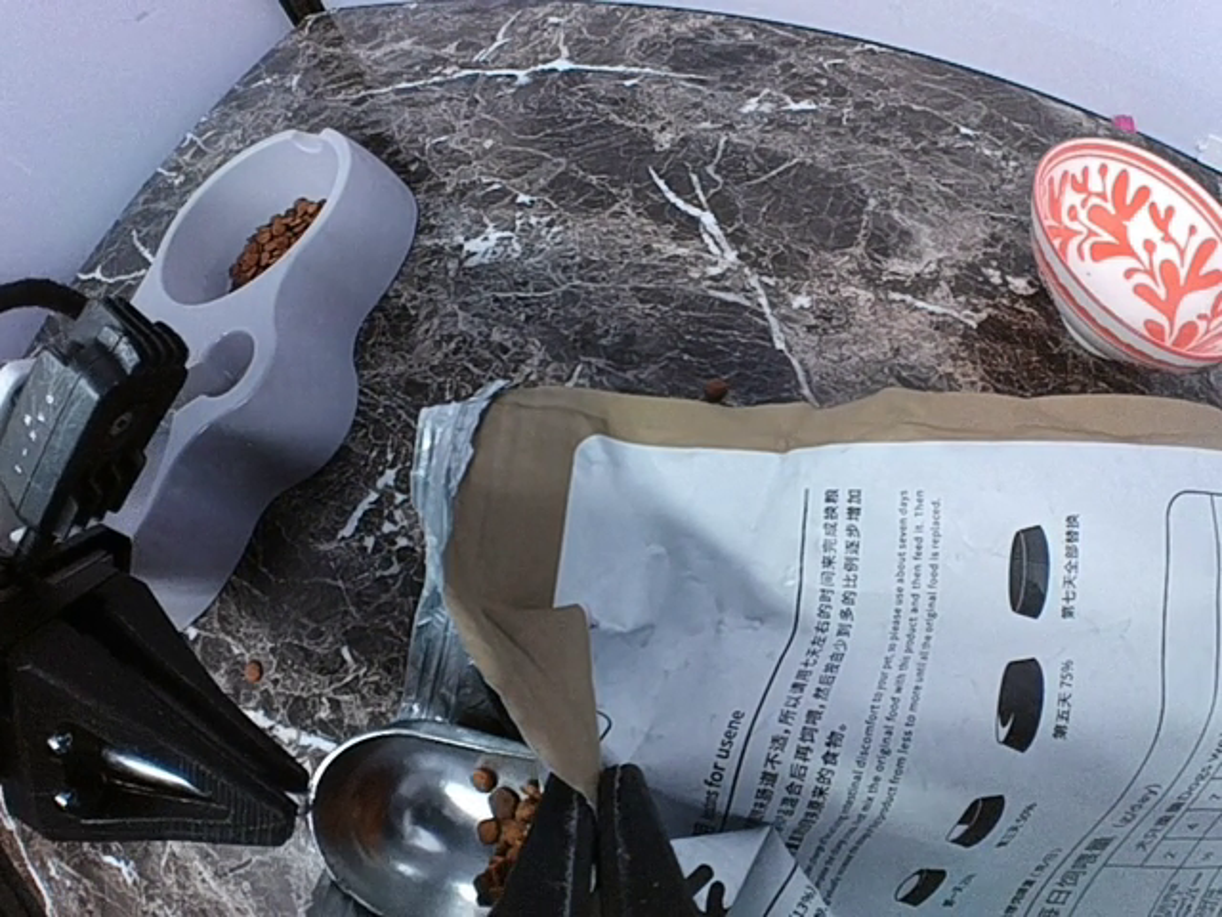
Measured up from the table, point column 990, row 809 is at 10.5cm.
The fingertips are 13.0cm off the table.
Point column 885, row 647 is 10.3cm above the table.
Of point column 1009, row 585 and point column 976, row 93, point column 976, row 93 is lower.
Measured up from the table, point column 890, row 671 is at 10.3cm.
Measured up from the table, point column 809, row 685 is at 10.1cm.
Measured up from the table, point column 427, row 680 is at 3.0cm.
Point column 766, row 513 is 9.6cm above the table.
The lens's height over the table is 23.4cm.
